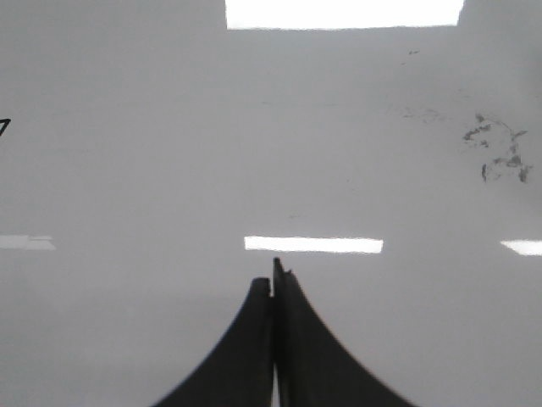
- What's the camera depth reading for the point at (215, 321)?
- 30.8 cm
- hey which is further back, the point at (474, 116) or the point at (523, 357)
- the point at (474, 116)
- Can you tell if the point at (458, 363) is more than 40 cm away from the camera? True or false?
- false
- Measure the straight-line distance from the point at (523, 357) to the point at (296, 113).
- 24.2 cm
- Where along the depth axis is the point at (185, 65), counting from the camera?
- 35.7 cm
